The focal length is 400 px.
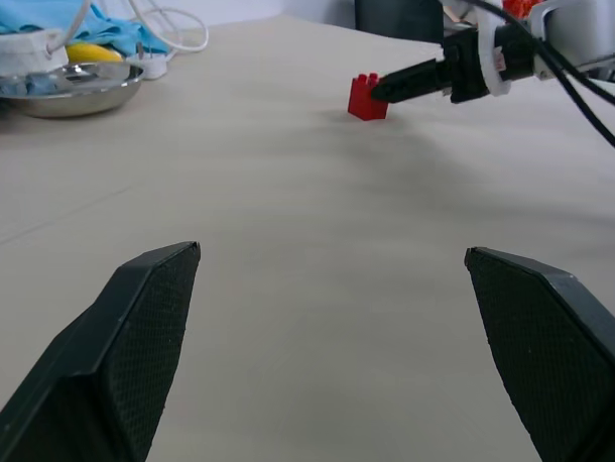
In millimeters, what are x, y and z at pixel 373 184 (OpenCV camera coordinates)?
(53, -38, 319)

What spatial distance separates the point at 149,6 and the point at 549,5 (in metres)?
0.56

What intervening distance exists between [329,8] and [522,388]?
3.465ft

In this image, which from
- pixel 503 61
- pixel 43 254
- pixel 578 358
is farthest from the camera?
pixel 503 61

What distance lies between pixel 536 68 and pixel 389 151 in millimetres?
132

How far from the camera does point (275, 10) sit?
851 millimetres

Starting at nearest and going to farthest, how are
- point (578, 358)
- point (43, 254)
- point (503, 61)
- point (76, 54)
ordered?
point (578, 358) → point (43, 254) → point (503, 61) → point (76, 54)

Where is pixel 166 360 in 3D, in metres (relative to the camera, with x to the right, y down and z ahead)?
(-0.028, 0.026, 0.078)

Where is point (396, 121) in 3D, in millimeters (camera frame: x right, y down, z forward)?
(98, -121, 438)

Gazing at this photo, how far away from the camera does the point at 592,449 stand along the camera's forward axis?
0.197 ft

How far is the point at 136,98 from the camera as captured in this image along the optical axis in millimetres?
455

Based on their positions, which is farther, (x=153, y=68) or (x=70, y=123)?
(x=153, y=68)

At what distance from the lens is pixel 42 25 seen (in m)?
0.41

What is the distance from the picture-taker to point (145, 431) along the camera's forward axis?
6.8 cm

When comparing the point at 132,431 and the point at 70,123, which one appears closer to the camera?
the point at 132,431

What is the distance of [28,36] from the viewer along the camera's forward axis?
39.3 centimetres

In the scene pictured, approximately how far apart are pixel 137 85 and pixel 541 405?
468mm

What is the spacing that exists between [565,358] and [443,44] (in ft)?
1.15

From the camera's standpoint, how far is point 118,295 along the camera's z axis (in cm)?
6.7

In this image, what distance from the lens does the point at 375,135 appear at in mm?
401

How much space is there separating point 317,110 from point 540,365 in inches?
16.14

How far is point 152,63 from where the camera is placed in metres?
0.50

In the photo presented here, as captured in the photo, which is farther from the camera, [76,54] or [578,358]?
[76,54]
